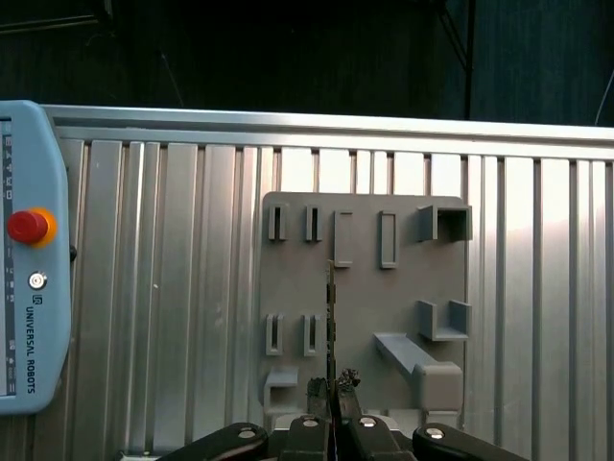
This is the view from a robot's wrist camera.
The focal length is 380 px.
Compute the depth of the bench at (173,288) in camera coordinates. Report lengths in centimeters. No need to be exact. 38 centimetres
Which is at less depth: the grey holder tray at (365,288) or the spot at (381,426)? the spot at (381,426)
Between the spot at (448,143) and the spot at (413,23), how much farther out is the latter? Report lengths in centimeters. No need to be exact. 81 centimetres
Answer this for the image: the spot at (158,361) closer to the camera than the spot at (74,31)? yep
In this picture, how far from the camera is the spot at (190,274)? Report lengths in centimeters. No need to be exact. 38 centimetres
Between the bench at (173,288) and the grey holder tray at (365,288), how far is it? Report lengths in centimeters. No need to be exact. 19 centimetres
